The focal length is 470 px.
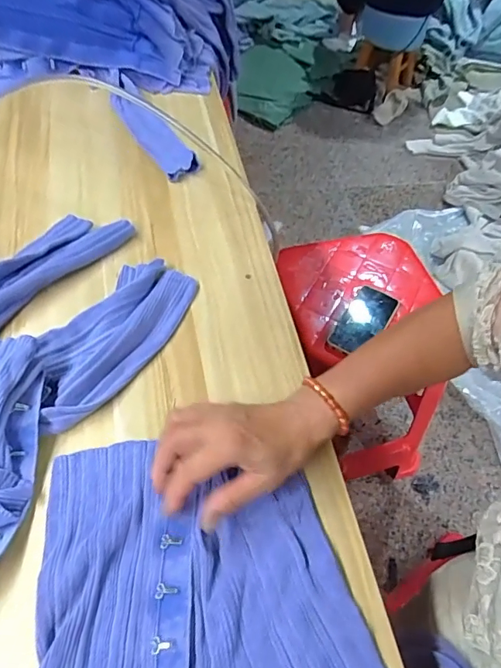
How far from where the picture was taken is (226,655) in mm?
326

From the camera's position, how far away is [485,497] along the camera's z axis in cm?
111.8

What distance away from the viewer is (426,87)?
232.1 centimetres

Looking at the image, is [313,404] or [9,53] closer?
[313,404]

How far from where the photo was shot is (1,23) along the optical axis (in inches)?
30.80

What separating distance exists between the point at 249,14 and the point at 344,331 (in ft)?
7.375

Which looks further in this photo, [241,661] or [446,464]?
[446,464]

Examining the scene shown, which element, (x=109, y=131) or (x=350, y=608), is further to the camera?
(x=109, y=131)

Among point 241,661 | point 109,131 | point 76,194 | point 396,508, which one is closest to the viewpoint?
point 241,661

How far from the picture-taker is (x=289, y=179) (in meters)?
1.859

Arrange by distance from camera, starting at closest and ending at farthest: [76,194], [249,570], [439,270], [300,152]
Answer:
1. [249,570]
2. [76,194]
3. [439,270]
4. [300,152]

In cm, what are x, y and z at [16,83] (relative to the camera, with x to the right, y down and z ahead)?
(-34.5, -36.8, 79.2)

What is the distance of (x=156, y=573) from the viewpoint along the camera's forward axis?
1.178ft

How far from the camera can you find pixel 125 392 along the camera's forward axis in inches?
18.54

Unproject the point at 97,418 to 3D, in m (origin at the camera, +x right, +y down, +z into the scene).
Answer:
(-0.143, 0.082, 0.454)

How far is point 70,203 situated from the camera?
2.140 ft

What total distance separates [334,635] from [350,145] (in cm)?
201.5

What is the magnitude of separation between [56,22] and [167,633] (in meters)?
0.843

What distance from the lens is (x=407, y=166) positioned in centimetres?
197.5

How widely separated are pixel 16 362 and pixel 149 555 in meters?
0.205

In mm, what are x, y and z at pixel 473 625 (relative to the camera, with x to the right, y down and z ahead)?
(208, 272, 396)

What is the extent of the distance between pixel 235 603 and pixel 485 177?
1886 mm

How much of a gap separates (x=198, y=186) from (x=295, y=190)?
3.946 ft
